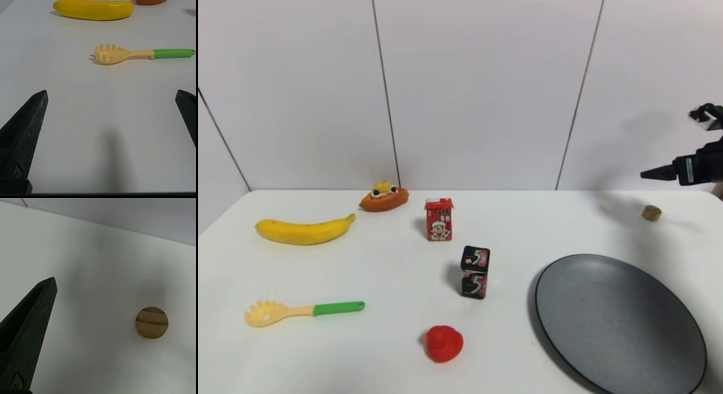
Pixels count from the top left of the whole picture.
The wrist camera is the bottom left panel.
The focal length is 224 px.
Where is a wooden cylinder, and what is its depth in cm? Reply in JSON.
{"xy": [151, 323], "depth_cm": 23.7}
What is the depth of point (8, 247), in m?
0.27
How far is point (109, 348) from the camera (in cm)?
23.7
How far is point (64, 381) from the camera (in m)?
0.23
